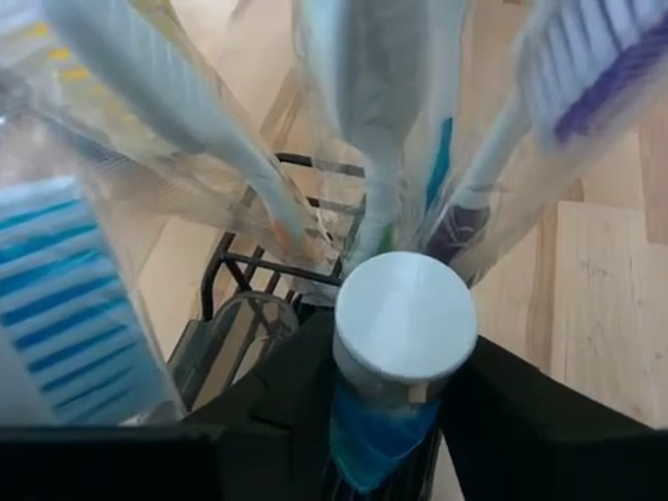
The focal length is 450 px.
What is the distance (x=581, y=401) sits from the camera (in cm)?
6.5

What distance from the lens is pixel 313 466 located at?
0.078 metres

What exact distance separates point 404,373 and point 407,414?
0.018 meters

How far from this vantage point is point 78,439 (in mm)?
35

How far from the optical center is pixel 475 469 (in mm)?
78

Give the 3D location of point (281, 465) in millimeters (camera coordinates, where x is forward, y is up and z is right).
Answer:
(54, -26, -6)

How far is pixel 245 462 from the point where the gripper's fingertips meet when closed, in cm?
7.2

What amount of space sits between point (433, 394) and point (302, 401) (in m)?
0.028

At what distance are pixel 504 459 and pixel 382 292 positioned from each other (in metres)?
0.033

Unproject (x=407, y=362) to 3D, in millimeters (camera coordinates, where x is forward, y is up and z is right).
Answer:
(74, -18, 12)

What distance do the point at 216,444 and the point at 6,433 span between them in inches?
0.66

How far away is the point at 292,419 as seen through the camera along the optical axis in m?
0.061

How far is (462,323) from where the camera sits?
0.078 m

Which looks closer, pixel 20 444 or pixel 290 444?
pixel 20 444

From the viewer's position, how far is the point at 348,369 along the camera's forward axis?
0.265 feet

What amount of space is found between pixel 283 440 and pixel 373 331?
0.027 metres

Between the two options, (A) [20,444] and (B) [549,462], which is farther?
(B) [549,462]

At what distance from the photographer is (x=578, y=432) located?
2.18 inches

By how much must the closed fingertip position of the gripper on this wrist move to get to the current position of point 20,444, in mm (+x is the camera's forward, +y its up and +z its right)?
(-74, 5, -36)

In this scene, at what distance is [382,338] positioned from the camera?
76mm

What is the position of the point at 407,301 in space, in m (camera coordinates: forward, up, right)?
(0.080, -0.009, 0.013)
